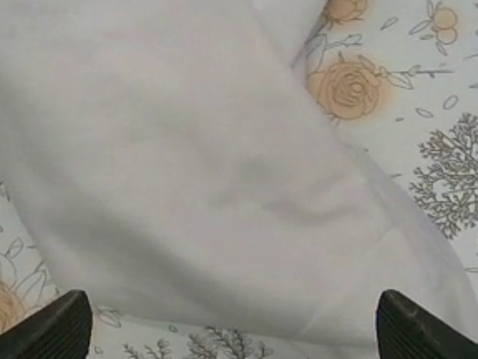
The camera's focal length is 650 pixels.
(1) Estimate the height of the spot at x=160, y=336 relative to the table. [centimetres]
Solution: It's 0.0 centimetres up.
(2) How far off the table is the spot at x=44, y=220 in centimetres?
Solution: It's 2.5 centimetres up.
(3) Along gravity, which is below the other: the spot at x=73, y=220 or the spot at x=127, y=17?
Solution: It's the spot at x=73, y=220.
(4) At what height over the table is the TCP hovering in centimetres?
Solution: The drop is 14.8 centimetres.
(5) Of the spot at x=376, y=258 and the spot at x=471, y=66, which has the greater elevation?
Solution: It's the spot at x=376, y=258.
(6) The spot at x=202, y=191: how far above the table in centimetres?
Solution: It's 3.8 centimetres up.
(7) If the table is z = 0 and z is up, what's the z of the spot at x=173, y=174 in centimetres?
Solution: It's 4.1 centimetres up.
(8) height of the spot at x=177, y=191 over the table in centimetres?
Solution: It's 3.9 centimetres up.
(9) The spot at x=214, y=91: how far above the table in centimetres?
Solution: Its height is 4.4 centimetres.
